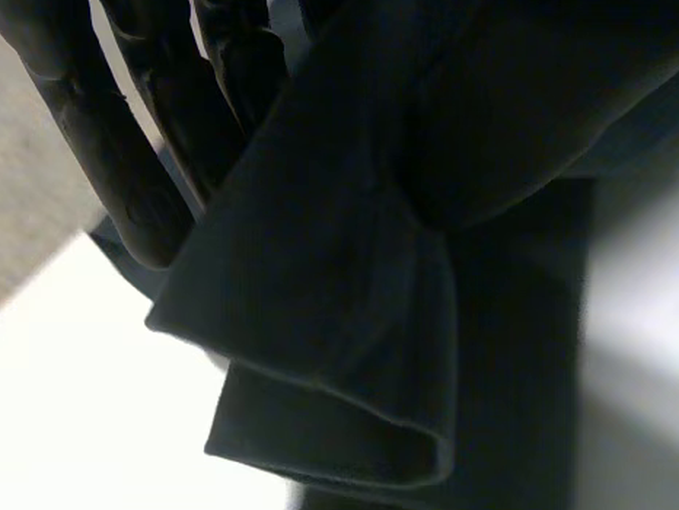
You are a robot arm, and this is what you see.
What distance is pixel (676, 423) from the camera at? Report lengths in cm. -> 23.6 cm
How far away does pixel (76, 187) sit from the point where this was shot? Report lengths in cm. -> 60.4 cm
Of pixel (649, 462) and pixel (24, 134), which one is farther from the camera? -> Pixel (24, 134)
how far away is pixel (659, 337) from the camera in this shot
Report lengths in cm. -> 26.1 cm
